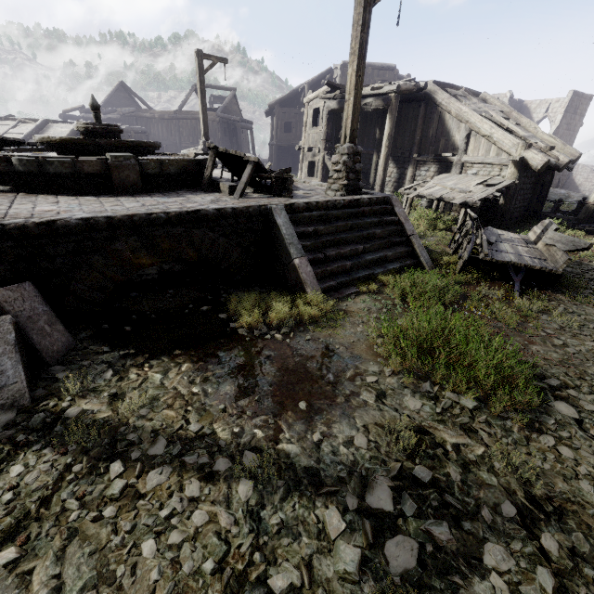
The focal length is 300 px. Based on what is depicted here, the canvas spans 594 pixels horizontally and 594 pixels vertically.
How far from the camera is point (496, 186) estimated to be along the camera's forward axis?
38.1 ft

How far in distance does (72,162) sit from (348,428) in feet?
24.5

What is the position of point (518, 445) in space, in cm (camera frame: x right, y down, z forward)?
(229, 154, 307)

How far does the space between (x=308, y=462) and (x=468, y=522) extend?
1.35m

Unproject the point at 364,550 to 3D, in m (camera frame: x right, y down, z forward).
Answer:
(0.50, 1.88, 2.21)

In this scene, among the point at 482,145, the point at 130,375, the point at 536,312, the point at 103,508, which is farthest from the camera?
the point at 482,145

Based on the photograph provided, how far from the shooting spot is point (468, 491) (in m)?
2.63

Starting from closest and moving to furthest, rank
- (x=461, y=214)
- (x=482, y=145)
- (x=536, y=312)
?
1. (x=536, y=312)
2. (x=461, y=214)
3. (x=482, y=145)

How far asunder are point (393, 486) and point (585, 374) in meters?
3.58

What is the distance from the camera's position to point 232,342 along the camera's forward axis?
4.46 m

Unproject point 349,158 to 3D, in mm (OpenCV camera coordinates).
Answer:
(1330, -3520, 7535)

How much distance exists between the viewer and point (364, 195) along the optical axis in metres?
7.71

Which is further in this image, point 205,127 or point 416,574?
point 205,127

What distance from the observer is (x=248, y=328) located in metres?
4.71

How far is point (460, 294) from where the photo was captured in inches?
251

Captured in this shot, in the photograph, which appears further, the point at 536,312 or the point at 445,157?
the point at 445,157

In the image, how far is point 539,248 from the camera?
300 inches

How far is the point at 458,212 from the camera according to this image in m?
13.4

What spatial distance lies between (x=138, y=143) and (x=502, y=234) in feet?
34.1

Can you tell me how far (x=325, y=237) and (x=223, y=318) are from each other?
9.52ft

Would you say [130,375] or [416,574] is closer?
[416,574]

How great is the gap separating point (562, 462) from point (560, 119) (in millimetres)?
34736

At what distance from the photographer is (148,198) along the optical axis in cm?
646
